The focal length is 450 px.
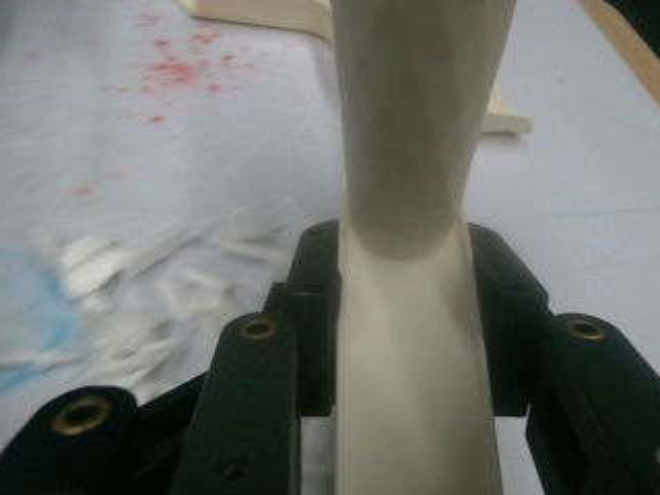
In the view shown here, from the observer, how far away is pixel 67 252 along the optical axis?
0.501 feet

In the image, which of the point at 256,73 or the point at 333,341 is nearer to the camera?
the point at 333,341

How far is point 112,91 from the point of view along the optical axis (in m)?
0.194

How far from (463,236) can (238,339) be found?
0.053 m

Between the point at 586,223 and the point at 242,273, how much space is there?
17.6cm

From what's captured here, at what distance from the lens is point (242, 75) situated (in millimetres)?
218

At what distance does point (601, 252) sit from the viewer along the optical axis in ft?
0.701

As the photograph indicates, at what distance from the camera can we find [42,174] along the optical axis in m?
0.166

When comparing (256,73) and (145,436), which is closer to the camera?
(145,436)

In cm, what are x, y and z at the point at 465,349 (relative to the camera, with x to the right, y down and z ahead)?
(2.5, 1.9, 8.0)

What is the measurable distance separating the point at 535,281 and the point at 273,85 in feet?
0.575

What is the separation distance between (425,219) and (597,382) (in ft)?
0.143

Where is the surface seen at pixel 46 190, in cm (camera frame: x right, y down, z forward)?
(-10.0, -2.0, 16.4)

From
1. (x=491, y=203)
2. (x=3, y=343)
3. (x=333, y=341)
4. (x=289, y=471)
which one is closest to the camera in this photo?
(x=289, y=471)

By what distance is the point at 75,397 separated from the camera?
65mm

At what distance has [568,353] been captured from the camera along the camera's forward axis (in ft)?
0.215

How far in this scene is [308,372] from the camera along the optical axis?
0.266 ft

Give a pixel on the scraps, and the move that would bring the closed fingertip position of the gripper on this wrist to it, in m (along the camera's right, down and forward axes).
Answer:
(137, 271), offset (-0.080, -0.001, 0.042)
